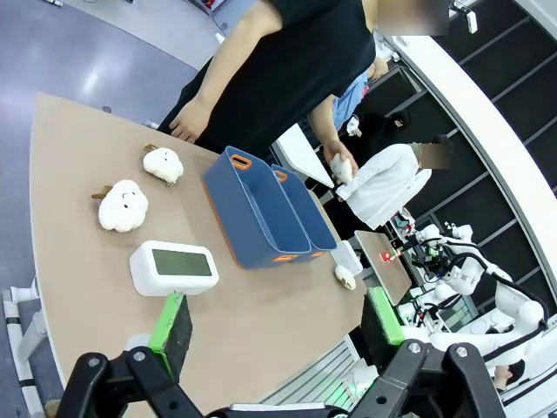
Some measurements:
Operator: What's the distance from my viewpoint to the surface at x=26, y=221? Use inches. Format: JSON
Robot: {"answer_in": 41.8}
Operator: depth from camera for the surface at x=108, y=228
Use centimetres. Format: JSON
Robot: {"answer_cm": 40.7}
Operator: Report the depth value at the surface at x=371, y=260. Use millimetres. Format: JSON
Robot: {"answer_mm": 2241}
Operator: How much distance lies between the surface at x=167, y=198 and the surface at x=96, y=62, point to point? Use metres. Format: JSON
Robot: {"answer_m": 2.176}
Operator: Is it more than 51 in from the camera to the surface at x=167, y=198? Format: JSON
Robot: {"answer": false}
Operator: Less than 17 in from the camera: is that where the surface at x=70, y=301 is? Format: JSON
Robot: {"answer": true}
